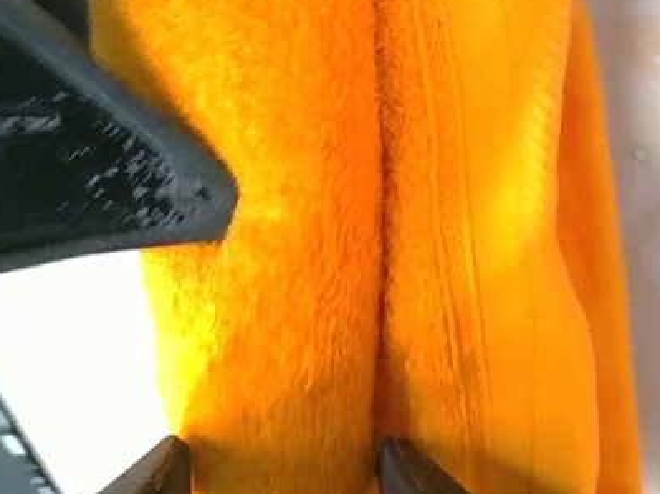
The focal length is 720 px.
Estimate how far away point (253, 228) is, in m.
0.125
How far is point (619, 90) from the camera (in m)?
0.116
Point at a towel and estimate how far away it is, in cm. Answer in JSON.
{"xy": [397, 308], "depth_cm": 13.0}
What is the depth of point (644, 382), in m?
0.130
